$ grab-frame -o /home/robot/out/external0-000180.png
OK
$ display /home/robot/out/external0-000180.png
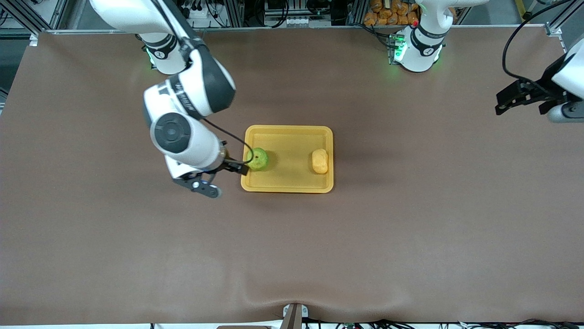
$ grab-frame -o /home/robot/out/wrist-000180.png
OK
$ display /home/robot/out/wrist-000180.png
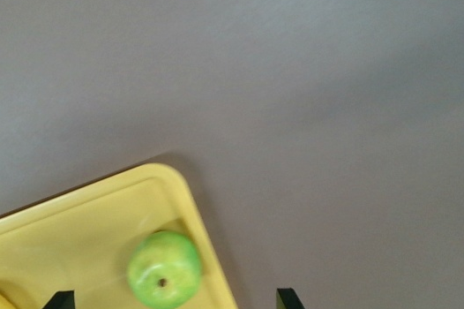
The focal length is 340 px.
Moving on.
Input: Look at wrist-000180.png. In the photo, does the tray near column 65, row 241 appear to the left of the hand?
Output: yes
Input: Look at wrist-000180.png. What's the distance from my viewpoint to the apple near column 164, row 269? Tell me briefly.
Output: Roughly 0.347 metres from the viewpoint.
